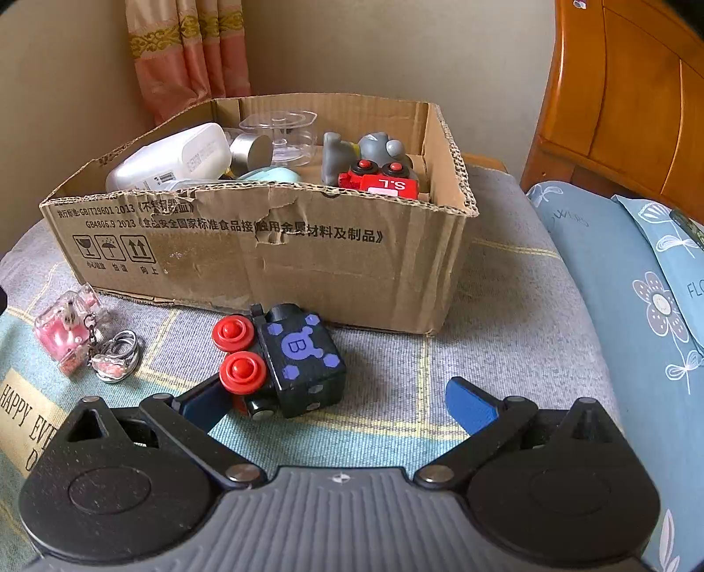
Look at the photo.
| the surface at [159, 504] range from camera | 4.2 cm |
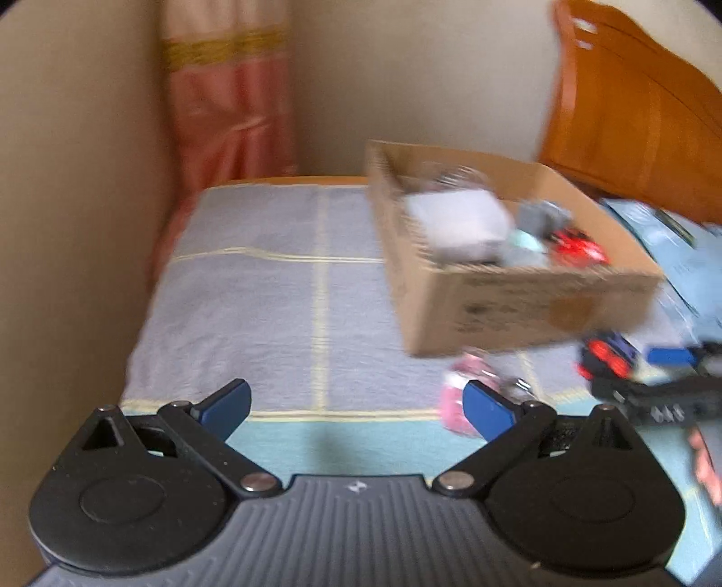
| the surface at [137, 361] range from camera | 19.4 cm |
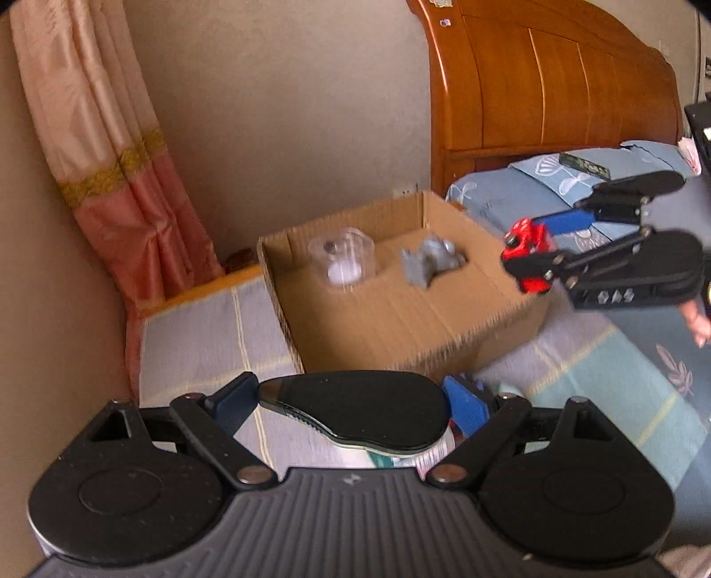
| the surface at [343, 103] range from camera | 80.4 cm |
